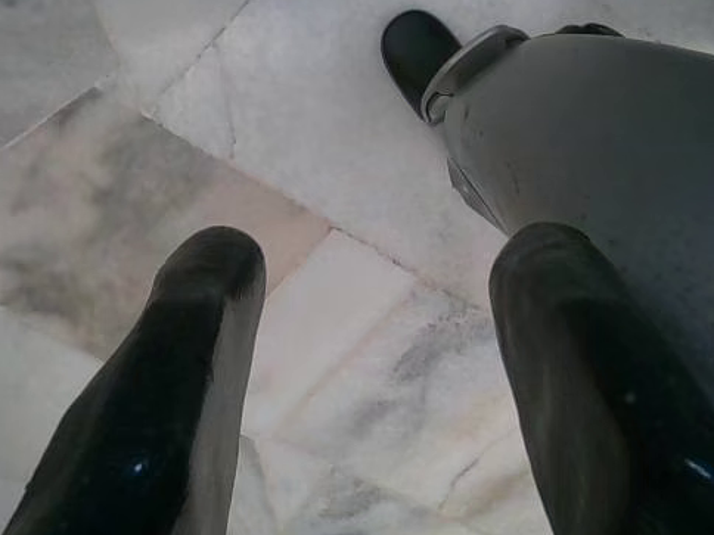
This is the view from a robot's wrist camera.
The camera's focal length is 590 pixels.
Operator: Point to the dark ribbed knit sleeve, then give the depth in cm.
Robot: I can't find the dark ribbed knit sleeve in this picture.
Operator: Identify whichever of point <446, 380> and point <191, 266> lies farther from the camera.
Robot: point <446, 380>
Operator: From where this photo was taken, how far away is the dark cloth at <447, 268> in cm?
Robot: I'd need a view that shows the dark cloth, and this one doesn't.
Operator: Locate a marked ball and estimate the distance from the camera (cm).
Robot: I'd need a view that shows the marked ball, and this one doesn't.
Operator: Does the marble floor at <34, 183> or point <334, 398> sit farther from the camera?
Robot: point <334, 398>
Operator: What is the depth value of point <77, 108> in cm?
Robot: about 55.9 centimeters
